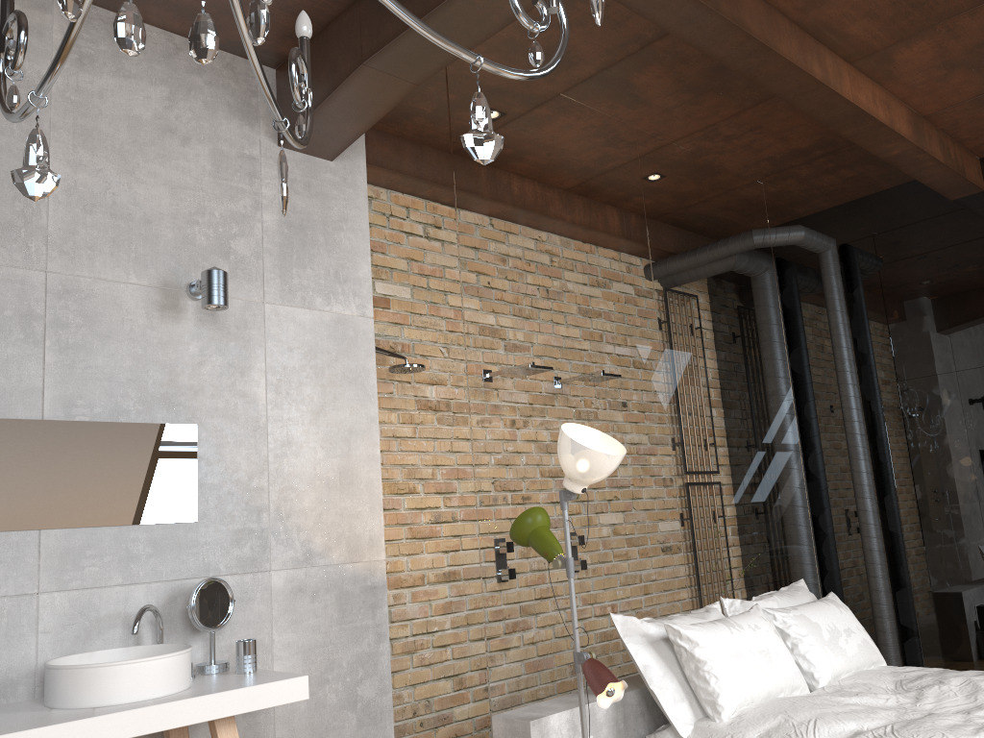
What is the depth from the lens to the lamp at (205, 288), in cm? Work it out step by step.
Opposite edges: (210, 268), (210, 309)
Physical size across the line of sight ≈ 16.6 cm
Size in the image = 309 - 268 = 41 px
Focal length ≈ 850 px
Distance from the camera = focal length × physical size / size in the image = 850 × 16.6 / 41 = 344.1 cm
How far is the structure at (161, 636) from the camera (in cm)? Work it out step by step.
Opposite edges: (133, 621), (194, 664)
Physical size across the line of sight ≈ 25.9 cm
Size in the image = √((194 - 133)² + (664 - 621)²) = 75 px
Distance from the camera = focal length × physical size / size in the image = 850 × 25.9 / 75 = 293.5 cm
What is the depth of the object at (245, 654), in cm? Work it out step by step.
Opposite edges: (246, 639), (246, 674)
Physical size across the line of sight ≈ 12.6 cm
Size in the image = 674 - 639 = 35 px
Distance from the camera = focal length × physical size / size in the image = 850 × 12.6 / 35 = 306.0 cm
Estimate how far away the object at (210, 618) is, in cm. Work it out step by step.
Opposite edges: (210, 577), (210, 675)
Physical size across the line of sight ≈ 36.0 cm
Size in the image = 675 - 577 = 98 px
Distance from the camera = focal length × physical size / size in the image = 850 × 36.0 / 98 = 312.2 cm
